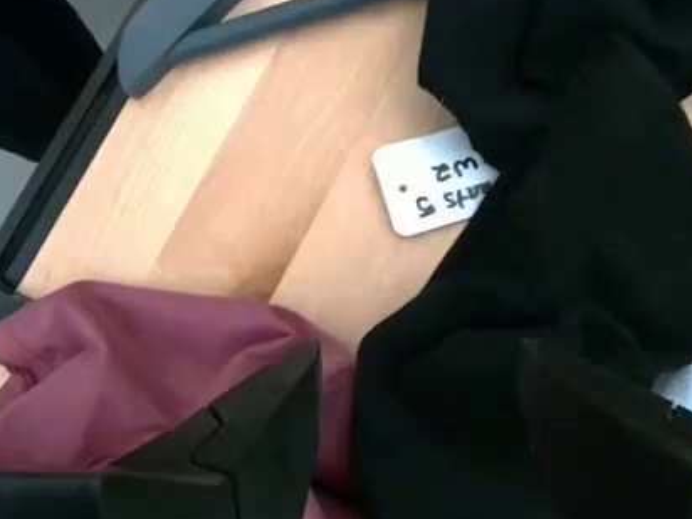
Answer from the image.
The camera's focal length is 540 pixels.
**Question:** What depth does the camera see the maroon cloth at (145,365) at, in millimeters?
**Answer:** 192 millimeters.

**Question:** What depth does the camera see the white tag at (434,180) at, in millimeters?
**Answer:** 199 millimeters.

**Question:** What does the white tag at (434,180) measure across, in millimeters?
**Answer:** 41 millimeters.

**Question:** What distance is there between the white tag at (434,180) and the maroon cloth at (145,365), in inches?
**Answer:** 4.8 inches.

